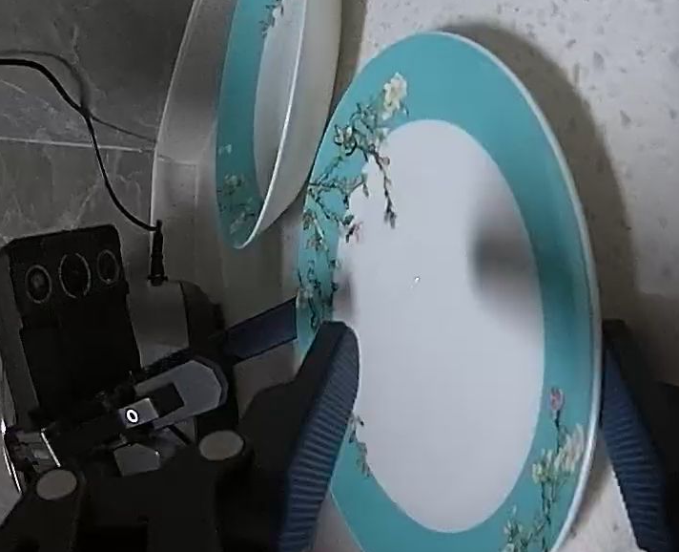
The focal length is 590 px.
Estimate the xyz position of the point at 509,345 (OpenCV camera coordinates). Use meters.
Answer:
(0.043, 0.018, 0.146)

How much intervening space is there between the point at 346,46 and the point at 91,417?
195mm

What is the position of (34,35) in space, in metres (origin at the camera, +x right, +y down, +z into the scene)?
(-0.285, -0.195, 0.448)

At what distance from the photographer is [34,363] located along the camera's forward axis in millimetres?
207

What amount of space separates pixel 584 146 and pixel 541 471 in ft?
0.262

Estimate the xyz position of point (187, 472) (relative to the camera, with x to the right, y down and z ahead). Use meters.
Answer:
(-0.023, 0.028, 0.081)

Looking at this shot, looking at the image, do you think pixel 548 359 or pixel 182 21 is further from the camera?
pixel 182 21

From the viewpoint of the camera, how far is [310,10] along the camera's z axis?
0.242 meters

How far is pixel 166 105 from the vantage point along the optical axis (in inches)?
23.80

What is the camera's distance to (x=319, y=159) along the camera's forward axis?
0.809ft

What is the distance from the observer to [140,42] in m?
0.480

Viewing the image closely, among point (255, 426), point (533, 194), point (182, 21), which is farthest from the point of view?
point (182, 21)

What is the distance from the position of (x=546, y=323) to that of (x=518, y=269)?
1.7 centimetres

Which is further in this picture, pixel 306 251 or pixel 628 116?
pixel 306 251

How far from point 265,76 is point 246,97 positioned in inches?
1.04

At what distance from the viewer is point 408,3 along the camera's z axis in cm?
20.8

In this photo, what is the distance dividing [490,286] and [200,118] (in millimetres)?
498

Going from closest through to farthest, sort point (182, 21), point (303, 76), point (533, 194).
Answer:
point (533, 194) < point (303, 76) < point (182, 21)

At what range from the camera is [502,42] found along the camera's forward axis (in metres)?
0.155

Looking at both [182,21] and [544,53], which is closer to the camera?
[544,53]

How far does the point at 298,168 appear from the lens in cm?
26.9

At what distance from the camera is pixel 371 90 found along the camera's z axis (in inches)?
7.96

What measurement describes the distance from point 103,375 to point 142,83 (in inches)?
16.21
